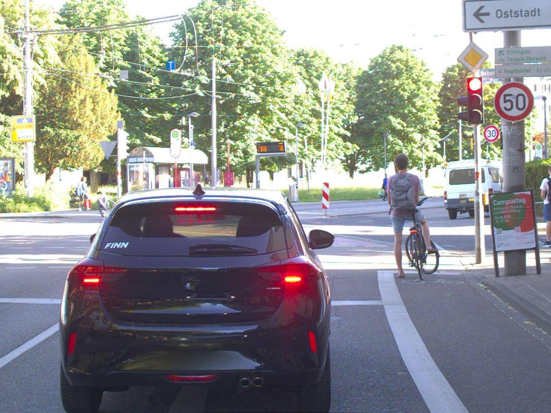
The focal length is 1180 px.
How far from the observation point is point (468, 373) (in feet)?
30.2

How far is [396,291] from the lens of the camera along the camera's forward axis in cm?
1585

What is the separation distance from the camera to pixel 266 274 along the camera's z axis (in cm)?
702

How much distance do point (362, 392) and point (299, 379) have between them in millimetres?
1602

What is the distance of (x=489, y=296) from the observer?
15277 mm

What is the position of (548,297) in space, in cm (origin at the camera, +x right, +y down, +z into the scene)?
(322, 106, 1393)

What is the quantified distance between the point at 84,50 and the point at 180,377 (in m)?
58.5

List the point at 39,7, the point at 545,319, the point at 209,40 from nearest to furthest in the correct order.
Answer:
the point at 545,319
the point at 39,7
the point at 209,40

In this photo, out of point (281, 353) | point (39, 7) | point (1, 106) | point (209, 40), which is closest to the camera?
point (281, 353)

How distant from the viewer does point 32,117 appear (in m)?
55.6

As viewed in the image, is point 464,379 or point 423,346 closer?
point 464,379

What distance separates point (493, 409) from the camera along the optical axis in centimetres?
785

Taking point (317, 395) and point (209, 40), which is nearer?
point (317, 395)

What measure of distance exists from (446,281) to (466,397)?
924cm

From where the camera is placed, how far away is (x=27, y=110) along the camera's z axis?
63959 millimetres

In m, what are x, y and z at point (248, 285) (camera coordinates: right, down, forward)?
(-0.16, 0.46, 6.93)

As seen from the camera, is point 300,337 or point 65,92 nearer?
point 300,337

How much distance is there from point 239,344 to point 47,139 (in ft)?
161

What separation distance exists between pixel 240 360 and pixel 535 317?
21.3 ft

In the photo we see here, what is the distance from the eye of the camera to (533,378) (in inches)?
359

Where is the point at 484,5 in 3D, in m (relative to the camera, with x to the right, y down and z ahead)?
(3.09, -2.96, 17.44)

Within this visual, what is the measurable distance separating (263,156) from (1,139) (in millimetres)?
20930

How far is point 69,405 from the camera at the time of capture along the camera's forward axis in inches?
286
